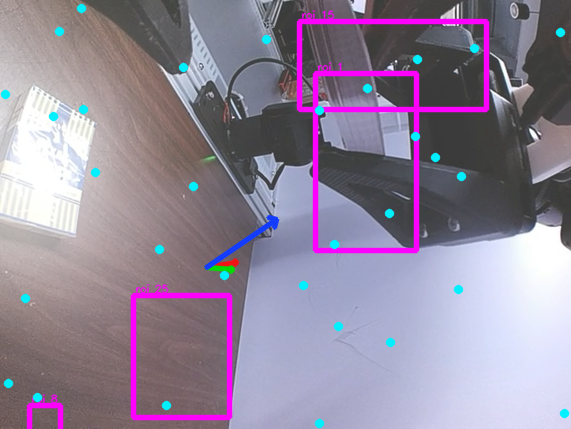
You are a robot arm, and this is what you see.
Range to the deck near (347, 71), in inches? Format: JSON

{"answer_in": 3.0}

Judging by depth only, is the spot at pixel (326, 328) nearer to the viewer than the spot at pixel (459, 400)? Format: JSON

{"answer": false}

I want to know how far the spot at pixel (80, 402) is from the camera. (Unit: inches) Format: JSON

{"answer_in": 6.6}

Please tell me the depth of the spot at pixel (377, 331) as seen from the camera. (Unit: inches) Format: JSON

{"answer_in": 17.6}

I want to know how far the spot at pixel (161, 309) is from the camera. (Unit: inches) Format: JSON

{"answer_in": 11.2}

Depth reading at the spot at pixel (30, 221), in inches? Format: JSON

{"answer_in": 5.6}

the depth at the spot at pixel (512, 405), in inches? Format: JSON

{"answer_in": 11.8}

